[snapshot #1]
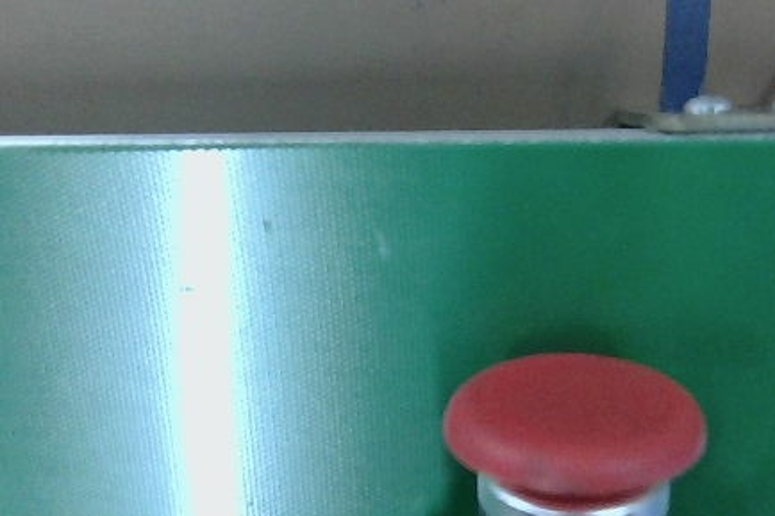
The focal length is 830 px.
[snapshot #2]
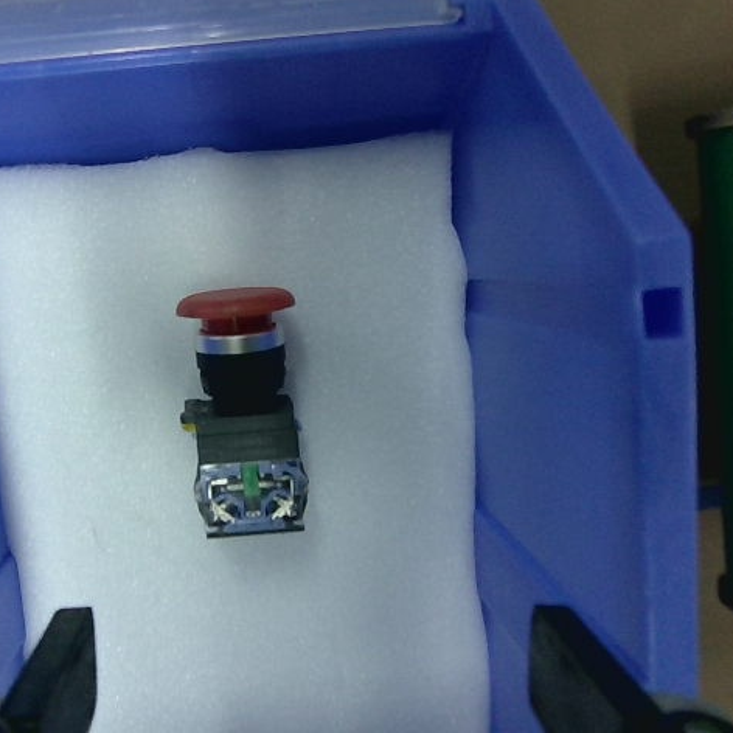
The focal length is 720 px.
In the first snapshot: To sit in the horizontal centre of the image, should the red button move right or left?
left

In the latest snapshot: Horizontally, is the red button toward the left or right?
left

